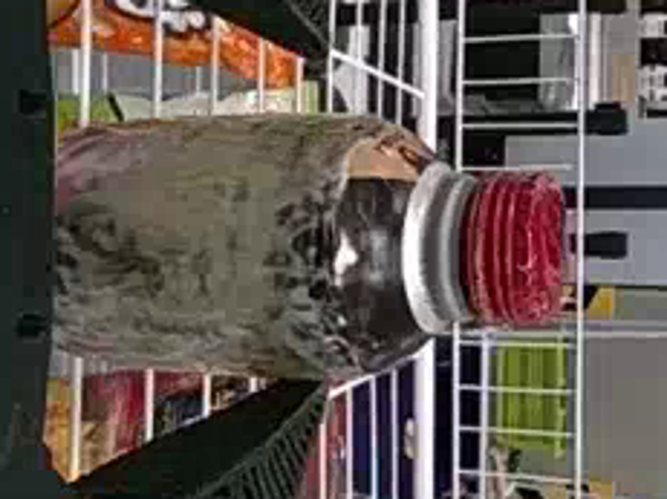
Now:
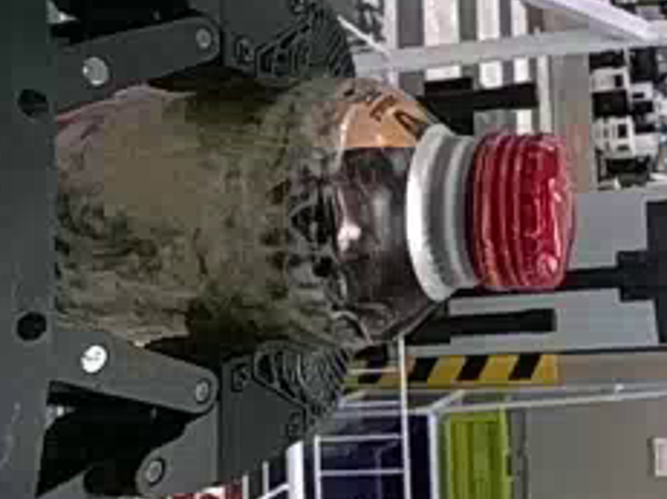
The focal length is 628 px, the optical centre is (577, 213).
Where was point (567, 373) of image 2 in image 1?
[624, 308]
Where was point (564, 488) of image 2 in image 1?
[613, 427]
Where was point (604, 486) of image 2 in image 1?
[656, 427]
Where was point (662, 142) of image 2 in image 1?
out of view
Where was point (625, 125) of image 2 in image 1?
out of view
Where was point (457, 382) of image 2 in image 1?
hidden
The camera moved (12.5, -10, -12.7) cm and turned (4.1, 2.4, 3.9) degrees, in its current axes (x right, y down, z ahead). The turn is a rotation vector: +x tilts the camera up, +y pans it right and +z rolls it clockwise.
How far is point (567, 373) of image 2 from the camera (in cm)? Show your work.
Same point in image 1: (624, 308)
Lens distortion: small
Corrected for the turn = (624, 308) rotated by (-4.1, -2.4, -3.9) degrees = (606, 352)
Disparity in x = 606 - 567 = 39 px
Pixels from centre = 606 - 577 = 29 px
Depth = (focal length * move right - pixels from centre * move ahead) / disparity = (628 * 12.5 - 29 * (-12.7)) / 39 = (7850 - (-368.3)) / 39 = 8218.3 / 39 = 210.7 cm
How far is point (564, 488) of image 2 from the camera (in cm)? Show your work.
Same point in image 1: (613, 427)
Lens distortion: small
Corrected for the turn = (613, 427) rotated by (-4.1, -2.4, -3.9) degrees = (604, 476)
Disparity in x = 604 - 564 = 40 px
Pixels from centre = 604 - 577 = 27 px
Depth = (focal length * move right - pixels from centre * move ahead) / disparity = (628 * 12.5 - 27 * (-12.7)) / 40 = (7850 - (-342.9)) / 40 = 8192.9 / 40 = 204.8 cm
